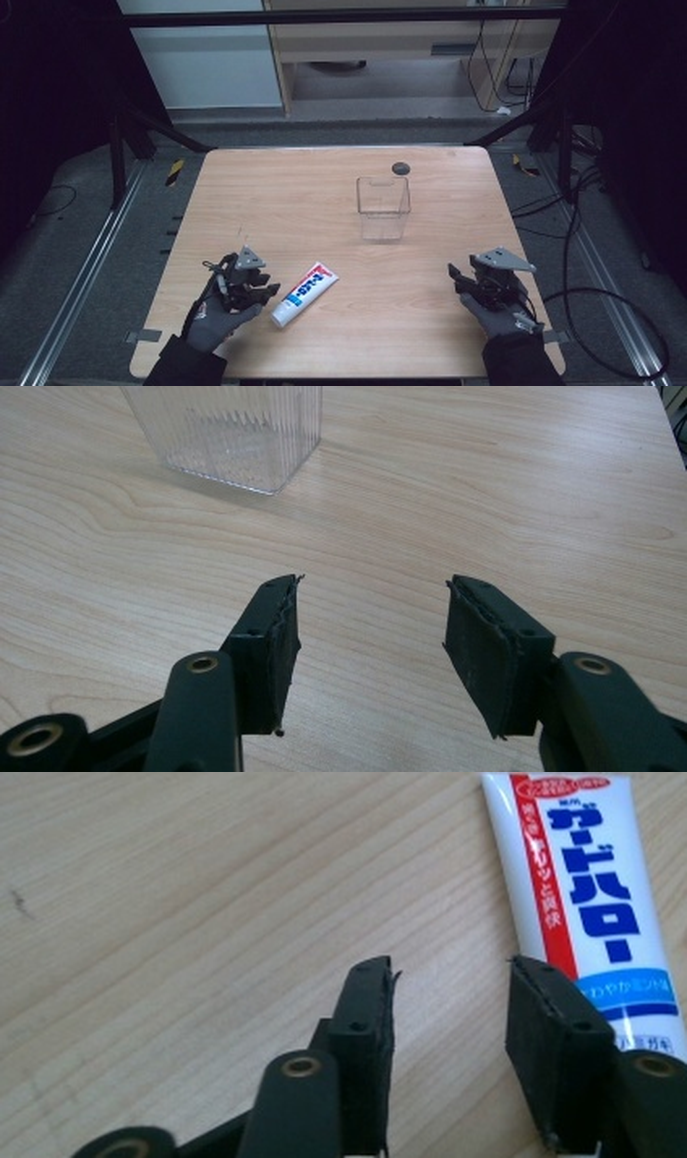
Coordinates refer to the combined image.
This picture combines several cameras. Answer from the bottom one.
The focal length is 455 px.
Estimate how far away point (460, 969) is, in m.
0.161
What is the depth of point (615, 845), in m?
0.153
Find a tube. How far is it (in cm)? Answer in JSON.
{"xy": [589, 914], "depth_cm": 13.6}
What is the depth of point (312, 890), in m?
0.172
